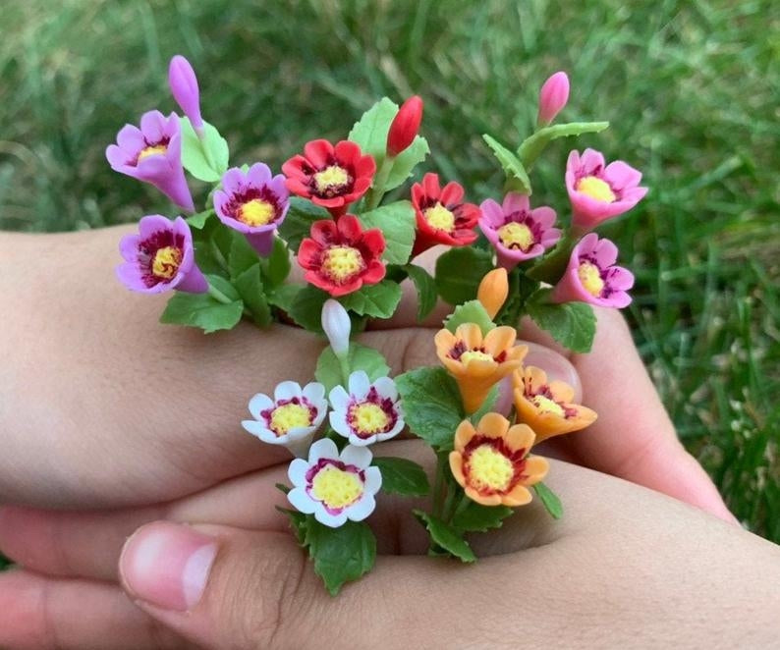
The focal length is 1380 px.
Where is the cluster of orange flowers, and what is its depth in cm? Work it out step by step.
Location: (494, 433)
Opposite edges: (484, 278), (516, 504)
Span in the image = √((516 − 484)² + (504 − 278)²) = 228 px
Real span ≈ 3.2 cm
Distance = focal length × real span / span in the image = 1380 × 3.2 / 228 = 19.4 cm
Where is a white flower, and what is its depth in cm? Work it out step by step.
Location: (334, 483)
Opposite edges: (290, 479), (380, 486)
Span in the image = √((380 − 290)² + (486 − 479)²) = 90 px
Real span ≈ 1.3 cm
Distance = focal length × real span / span in the image = 1380 × 1.3 / 90 = 19.9 cm
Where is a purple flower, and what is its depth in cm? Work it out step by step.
Location: (153, 155)
Opposite edges: (130, 124), (193, 209)
Span in the image = √((193 − 130)² + (209 − 124)²) = 106 px
Real span ≈ 1.7 cm
Distance = focal length × real span / span in the image = 1380 × 1.7 / 106 = 22.1 cm
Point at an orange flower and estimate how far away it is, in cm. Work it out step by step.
Location: (496, 461)
Opposite edges: (458, 427), (530, 495)
Span in the image = √((530 − 458)² + (495 − 427)²) = 99 px
Real span ≈ 1.4 cm
Distance = focal length × real span / span in the image = 1380 × 1.4 / 99 = 19.5 cm
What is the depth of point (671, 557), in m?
0.20
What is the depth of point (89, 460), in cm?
24.6
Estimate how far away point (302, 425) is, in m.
0.20
